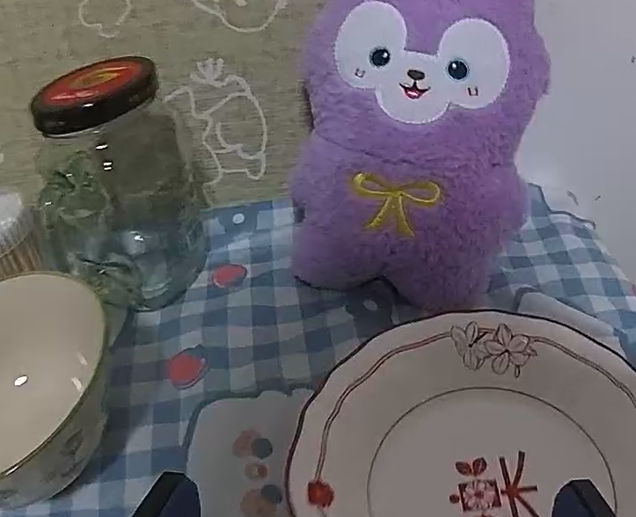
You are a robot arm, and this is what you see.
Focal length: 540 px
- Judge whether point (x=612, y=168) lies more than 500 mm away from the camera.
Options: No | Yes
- No
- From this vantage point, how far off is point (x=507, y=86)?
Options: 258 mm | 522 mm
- 258 mm
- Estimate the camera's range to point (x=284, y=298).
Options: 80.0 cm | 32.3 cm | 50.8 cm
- 32.3 cm
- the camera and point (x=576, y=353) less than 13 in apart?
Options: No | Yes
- Yes
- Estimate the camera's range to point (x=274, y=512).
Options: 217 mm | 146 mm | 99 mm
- 217 mm
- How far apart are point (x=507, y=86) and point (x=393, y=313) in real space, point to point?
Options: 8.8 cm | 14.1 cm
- 14.1 cm
